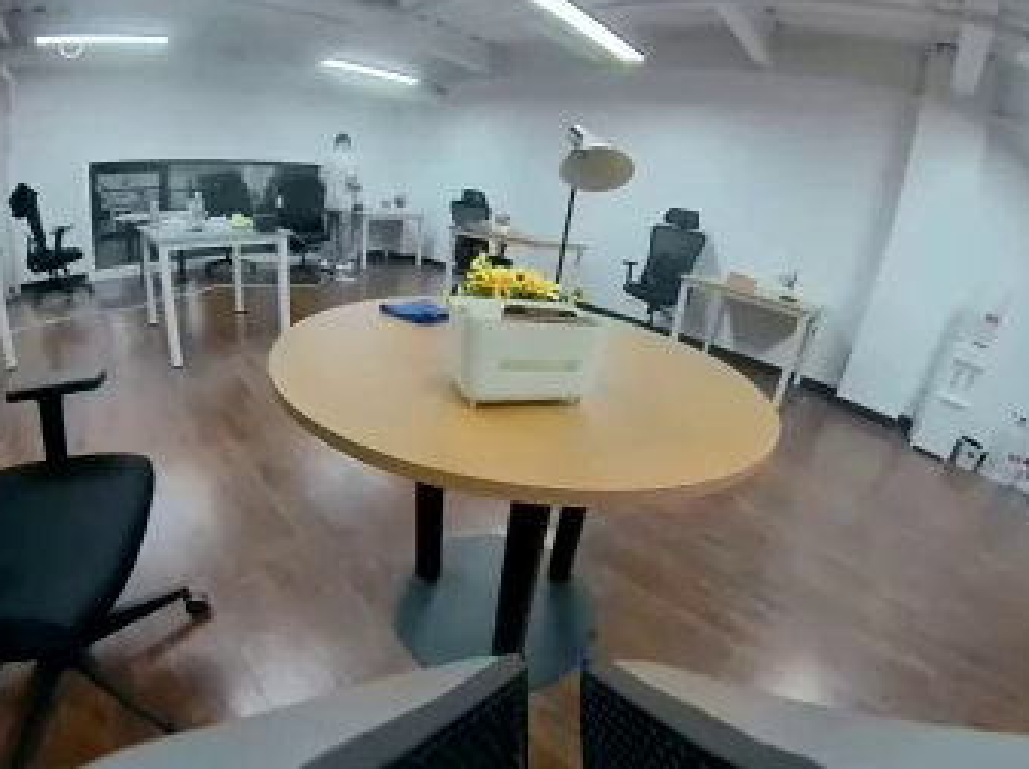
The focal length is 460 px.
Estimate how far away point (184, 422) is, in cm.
174.8
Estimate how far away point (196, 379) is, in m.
2.13
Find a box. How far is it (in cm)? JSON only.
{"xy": [523, 352], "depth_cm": 60.0}
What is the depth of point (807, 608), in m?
1.37
